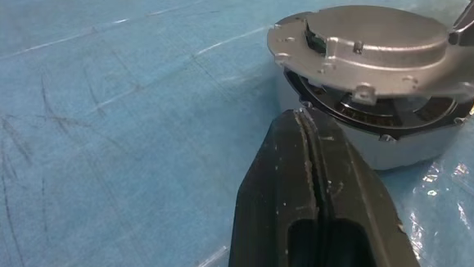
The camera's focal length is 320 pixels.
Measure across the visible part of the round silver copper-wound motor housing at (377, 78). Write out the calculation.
Actual size ≈ 9.0 cm
Opposite edges: (278, 22), (459, 125)
Apparent size = √((459 - 278)² + (125 - 22)²) = 208 px
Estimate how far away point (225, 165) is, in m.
0.153
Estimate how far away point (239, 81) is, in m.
0.194
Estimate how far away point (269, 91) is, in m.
0.189
